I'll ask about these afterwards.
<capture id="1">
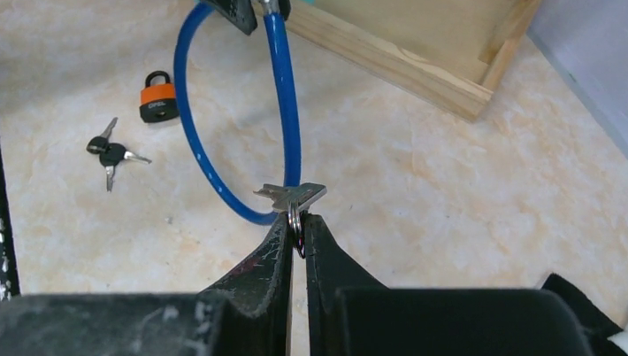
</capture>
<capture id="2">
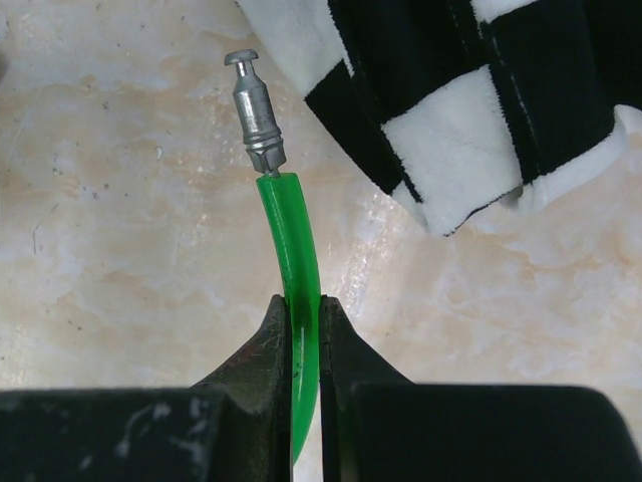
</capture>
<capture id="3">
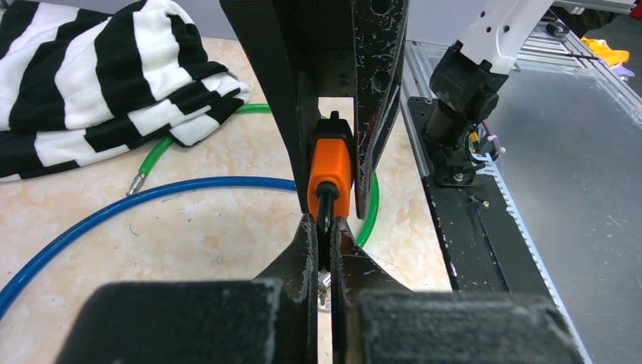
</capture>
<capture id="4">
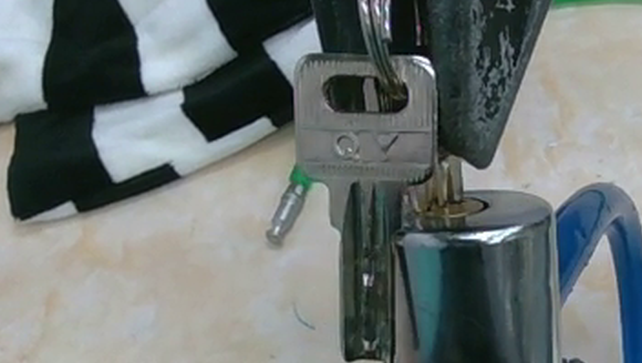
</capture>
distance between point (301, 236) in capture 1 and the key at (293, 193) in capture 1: 2.6 centimetres
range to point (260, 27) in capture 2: 17.4 centimetres
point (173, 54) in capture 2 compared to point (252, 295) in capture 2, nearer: Point (173, 54) in capture 2
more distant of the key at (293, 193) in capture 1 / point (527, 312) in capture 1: The key at (293, 193) in capture 1
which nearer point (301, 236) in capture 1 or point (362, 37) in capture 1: Point (301, 236) in capture 1
